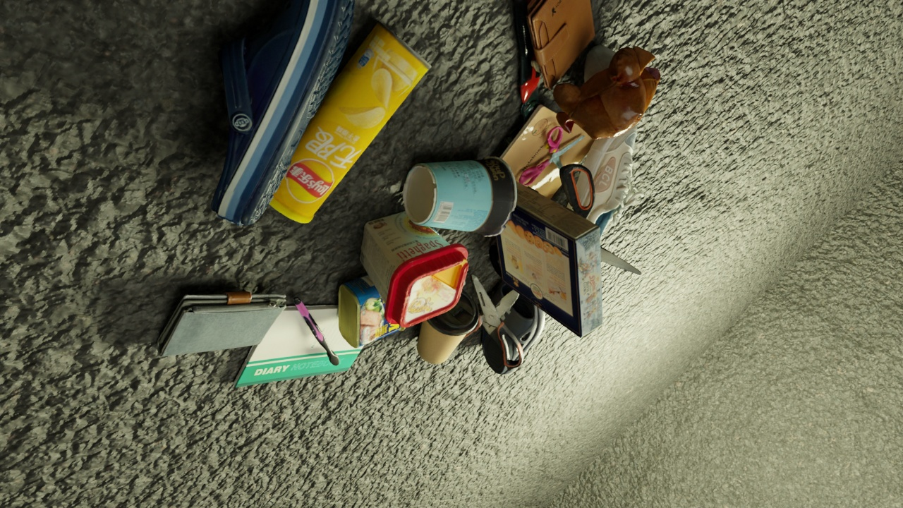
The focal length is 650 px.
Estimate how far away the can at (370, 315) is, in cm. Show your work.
Edge pixels: (341, 284), (378, 339)
Real size parallel to the image plane ≈ 9.4 cm
Size in pixels = √((378 - 341)² + (339 - 284)²) = 66 px
Depth = focal length × real size / size in pixels = 650 × 9.4 / 66 = 92.6 cm
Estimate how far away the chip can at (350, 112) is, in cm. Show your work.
Edge pixels: (404, 42), (273, 209)
Real size parallel to the image plane ≈ 22.0 cm
Size in pixels = √((404 - 273)² + (209 - 42)²) = 212 px
Depth = focal length × real size / size in pixels = 650 × 22.0 / 212 = 67.5 cm
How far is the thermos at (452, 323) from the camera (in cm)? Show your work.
Edge pixels: (419, 356), (474, 301)
Real size parallel to the image plane ≈ 12.9 cm
Size in pixels = √((474 - 419)² + (356 - 301)²) = 78 px
Depth = focal length × real size / size in pixels = 650 × 12.9 / 78 = 107.5 cm
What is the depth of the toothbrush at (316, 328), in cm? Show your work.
Edge pixels: (295, 298), (337, 365)
Real size parallel to the image plane ≈ 11.3 cm
Size in pixels = √((337 - 295)² + (365 - 298)²) = 79 px
Depth = focal length × real size / size in pixels = 650 × 11.3 / 79 = 93.0 cm
